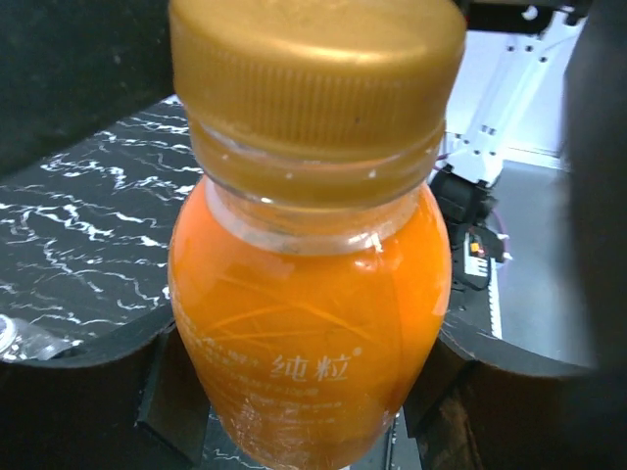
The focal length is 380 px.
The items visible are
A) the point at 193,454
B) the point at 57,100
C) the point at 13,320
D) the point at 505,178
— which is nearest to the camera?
the point at 57,100

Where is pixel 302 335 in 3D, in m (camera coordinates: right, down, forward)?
(-0.002, 0.017, 0.068)

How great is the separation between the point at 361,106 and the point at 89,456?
0.07 metres

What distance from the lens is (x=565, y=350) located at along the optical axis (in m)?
0.50

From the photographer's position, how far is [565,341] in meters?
0.51

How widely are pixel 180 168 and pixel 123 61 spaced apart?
0.70 meters

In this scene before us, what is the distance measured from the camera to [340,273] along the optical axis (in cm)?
6.6

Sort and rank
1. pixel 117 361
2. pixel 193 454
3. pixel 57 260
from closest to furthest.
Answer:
pixel 117 361
pixel 193 454
pixel 57 260

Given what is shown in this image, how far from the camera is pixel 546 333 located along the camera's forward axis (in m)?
0.52

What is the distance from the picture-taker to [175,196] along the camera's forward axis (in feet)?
2.16

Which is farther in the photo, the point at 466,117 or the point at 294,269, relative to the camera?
the point at 466,117

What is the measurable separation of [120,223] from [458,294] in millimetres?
533

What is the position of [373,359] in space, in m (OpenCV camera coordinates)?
(0.011, 0.024, 0.074)

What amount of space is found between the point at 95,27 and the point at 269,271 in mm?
42

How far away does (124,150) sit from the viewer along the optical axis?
2.402 feet

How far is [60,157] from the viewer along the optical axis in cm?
71.0

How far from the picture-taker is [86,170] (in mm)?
689

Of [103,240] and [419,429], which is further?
[103,240]

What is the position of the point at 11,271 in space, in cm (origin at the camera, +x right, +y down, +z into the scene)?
(-43.6, 4.8, 54.2)

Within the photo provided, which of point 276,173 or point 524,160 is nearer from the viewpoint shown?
point 276,173

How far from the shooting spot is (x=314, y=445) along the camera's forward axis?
95 millimetres

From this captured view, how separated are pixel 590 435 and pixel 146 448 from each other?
7.9 centimetres

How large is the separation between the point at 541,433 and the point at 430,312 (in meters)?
0.03
